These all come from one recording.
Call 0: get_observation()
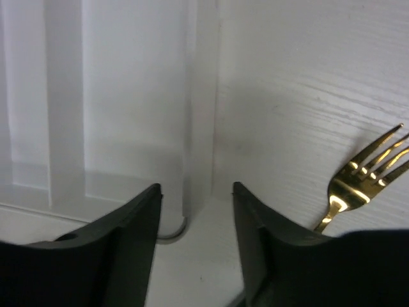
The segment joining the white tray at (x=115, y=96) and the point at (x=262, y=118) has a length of 11 cm.
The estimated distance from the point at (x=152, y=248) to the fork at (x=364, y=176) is 12 cm.
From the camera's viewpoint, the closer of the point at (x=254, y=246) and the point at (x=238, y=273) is the point at (x=254, y=246).
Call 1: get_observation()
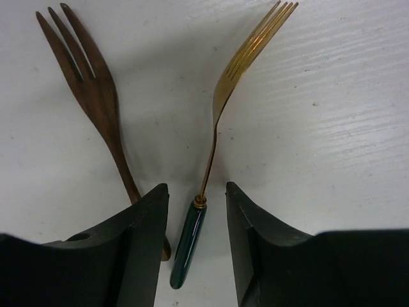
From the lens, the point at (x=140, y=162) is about 15 cm away.
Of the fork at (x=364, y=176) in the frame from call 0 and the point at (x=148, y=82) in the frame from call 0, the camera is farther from the point at (x=148, y=82) in the frame from call 0.
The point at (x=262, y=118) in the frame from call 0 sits 16 cm from the camera.
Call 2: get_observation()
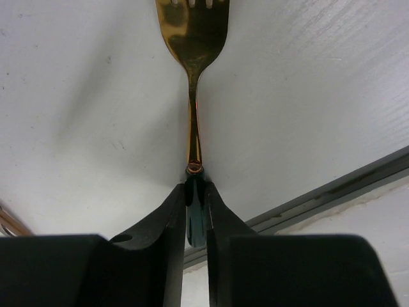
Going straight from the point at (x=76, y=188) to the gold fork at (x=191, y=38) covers 14 cm.
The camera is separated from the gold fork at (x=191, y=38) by 9 cm.
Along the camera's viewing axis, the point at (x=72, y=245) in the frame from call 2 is 3 cm out.
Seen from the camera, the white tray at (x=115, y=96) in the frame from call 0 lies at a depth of 19 cm.
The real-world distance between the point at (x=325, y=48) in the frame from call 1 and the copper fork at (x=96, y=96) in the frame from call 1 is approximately 11 cm.
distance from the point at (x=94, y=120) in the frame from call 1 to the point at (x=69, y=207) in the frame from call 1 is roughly 8 cm
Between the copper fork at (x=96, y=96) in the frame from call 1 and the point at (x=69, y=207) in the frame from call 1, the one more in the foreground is the copper fork at (x=96, y=96) in the frame from call 1.
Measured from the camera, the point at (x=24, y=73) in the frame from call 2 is 11 cm away.
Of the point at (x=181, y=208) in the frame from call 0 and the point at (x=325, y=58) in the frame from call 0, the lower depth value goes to the point at (x=325, y=58) in the frame from call 0.
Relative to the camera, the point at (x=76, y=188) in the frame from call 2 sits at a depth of 17 cm.
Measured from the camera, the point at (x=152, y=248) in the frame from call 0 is 12 cm away.
